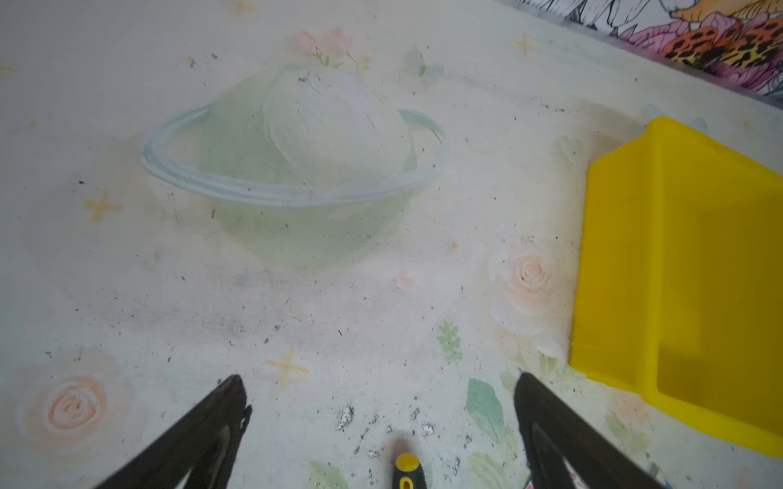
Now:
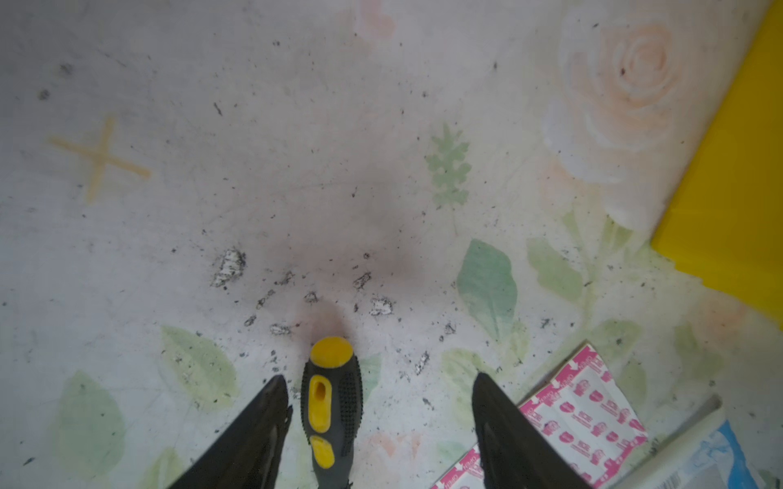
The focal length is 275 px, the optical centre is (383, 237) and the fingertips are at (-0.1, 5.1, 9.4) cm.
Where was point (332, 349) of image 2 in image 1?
[408, 459]
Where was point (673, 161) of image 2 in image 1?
[564, 315]
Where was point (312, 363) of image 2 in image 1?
[399, 470]
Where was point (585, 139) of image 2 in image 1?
[514, 313]
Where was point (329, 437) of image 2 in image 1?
out of view
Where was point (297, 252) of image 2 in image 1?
[379, 402]
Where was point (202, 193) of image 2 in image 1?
[332, 376]
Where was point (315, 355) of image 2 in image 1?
[400, 465]
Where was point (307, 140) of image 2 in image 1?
[380, 340]
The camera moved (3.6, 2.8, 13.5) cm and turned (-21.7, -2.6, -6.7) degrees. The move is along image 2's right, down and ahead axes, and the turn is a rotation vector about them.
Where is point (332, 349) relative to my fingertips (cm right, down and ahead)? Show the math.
Match in image 1: (408, 459)
Lens distortion: small
Corrected for the turn = (408, 459) rotated by (21.7, 2.6, 6.7) degrees = (399, 324)
Disparity in x = 399 − 332 = 67 px
Pixels from centre = 399 − 383 = 16 px
Depth = (focal length × move right − pixels from centre × move ahead) ÷ disparity = (275 × 3.6 − 16 × 13.5) ÷ 67 = (990 − 216) ÷ 67 = 774 ÷ 67 = 11.6 cm
Right of the camera ≈ -2.1 cm
Down from the camera ≈ 4.4 cm
From the fingertips = (right, down, depth) − fingertips = (-2.1, 4.4, 11.6) − (-0.1, 5.1, 9.4) = (-2.0, -0.7, 2.2) cm
Between the fingers? no
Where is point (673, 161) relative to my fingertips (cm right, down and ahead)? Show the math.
Match in image 1: (564, 315)
Lens distortion: small
Corrected for the turn = (564, 315) rotated by (21.7, 2.6, 6.7) degrees = (569, 231)
Disparity in x = 569 − 673 = -104 px
Pixels from centre = 569 − 383 = 186 px
Depth = (focal length × move right − pixels from centre × move ahead) ÷ disparity = (275 × 3.6 − 186 × 13.5) ÷ (-104) = (990 − 2511) ÷ (-104) = -1521 ÷ (-104) = 14.6 cm
Right of the camera ≈ 15.5 cm
Down from the camera ≈ -3.8 cm
From the fingertips = (right, down, depth) − fingertips = (15.5, -3.8, 14.6) − (-0.1, 5.1, 9.4) = (15.6, -8.9, 5.2) cm
Between the fingers? no
